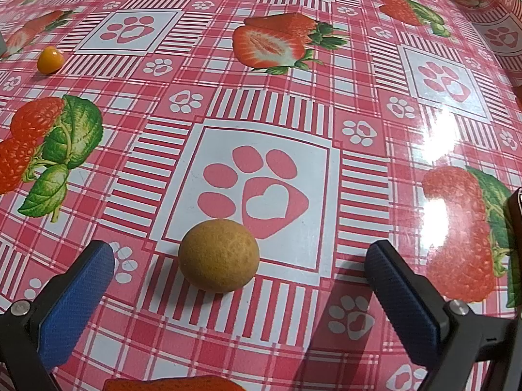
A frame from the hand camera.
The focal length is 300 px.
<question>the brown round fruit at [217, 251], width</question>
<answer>2.7 centimeters</answer>
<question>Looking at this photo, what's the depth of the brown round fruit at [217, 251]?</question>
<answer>9.1 centimeters</answer>
